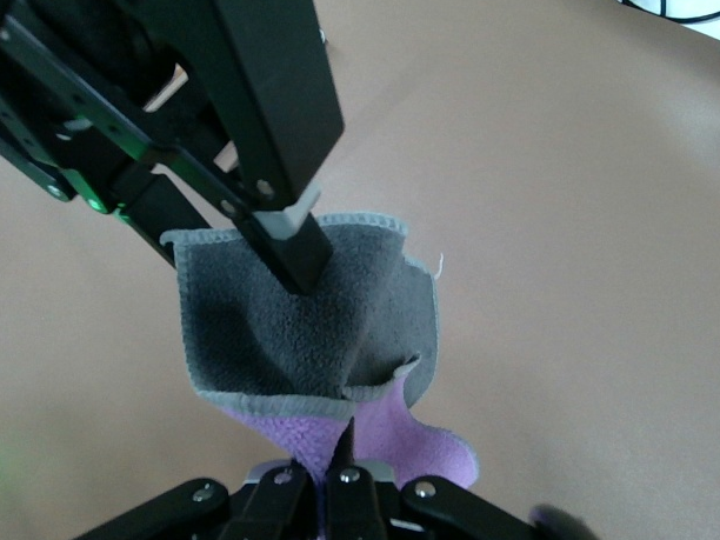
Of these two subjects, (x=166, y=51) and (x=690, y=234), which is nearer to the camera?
(x=166, y=51)

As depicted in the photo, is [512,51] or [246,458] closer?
[246,458]

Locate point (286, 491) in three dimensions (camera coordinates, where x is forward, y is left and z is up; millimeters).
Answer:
(112, 18, -55)

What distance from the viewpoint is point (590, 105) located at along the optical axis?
1.556 ft

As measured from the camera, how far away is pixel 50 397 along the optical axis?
0.526 metres

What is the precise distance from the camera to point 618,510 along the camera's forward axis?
0.362 m

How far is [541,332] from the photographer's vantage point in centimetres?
41.8

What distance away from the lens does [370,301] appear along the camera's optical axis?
0.560 feet

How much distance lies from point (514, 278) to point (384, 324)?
0.962 ft

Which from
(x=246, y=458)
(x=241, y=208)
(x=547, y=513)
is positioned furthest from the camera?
(x=246, y=458)

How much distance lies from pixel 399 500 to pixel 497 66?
1.699 ft

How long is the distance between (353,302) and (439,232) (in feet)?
1.042

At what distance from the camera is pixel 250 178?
0.412ft

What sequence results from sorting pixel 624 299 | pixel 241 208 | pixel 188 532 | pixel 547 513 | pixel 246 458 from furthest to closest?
pixel 246 458
pixel 624 299
pixel 547 513
pixel 241 208
pixel 188 532

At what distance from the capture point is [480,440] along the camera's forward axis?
1.317 feet

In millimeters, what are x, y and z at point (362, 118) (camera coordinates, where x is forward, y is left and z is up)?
(540, -3, 180)

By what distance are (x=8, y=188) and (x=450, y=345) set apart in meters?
0.664

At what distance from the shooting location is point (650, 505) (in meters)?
0.358

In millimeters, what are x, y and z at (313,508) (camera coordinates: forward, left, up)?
(126, 13, -66)

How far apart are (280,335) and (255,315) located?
0.012 m

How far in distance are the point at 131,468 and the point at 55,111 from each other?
44.4 centimetres

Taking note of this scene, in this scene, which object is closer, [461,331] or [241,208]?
[241,208]

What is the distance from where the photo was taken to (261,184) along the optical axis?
0.126m
